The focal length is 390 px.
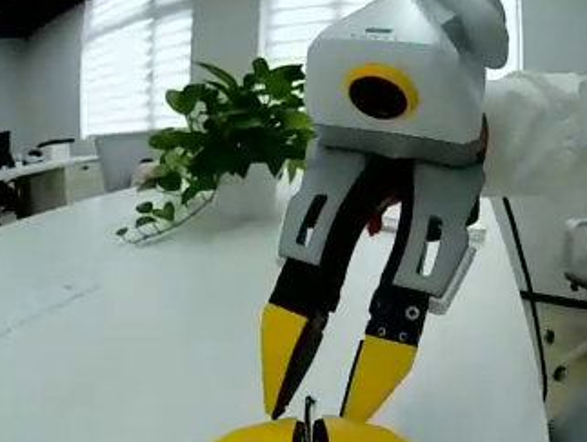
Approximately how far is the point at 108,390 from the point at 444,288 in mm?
299

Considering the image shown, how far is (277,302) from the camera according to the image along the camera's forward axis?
0.16 m

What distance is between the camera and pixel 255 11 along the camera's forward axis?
250.4cm

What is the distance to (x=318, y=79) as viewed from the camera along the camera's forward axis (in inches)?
5.63

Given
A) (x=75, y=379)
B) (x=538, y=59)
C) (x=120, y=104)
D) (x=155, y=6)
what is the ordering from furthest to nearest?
(x=120, y=104)
(x=155, y=6)
(x=538, y=59)
(x=75, y=379)

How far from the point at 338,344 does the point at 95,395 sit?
0.25m

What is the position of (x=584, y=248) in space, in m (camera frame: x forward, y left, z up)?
(1.521, -1.456, -0.106)

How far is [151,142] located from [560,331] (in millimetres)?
2081

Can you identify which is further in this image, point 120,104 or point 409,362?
point 120,104

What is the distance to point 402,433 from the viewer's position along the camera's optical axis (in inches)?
9.96

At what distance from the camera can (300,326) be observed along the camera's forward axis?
0.510ft

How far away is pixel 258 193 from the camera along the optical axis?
819 millimetres

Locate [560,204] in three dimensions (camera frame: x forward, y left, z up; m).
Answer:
(1.884, -1.582, 0.128)

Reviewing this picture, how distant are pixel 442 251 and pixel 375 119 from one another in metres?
0.06

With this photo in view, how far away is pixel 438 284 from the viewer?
145mm

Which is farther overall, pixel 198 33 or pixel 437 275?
pixel 198 33

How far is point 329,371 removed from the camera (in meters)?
0.34

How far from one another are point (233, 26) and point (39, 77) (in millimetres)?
3245

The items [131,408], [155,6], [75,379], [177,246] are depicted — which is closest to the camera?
[131,408]

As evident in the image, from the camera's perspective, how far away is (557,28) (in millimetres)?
1654

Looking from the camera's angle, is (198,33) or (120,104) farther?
(120,104)

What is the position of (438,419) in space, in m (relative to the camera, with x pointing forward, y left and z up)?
(0.264, -0.118, -0.158)
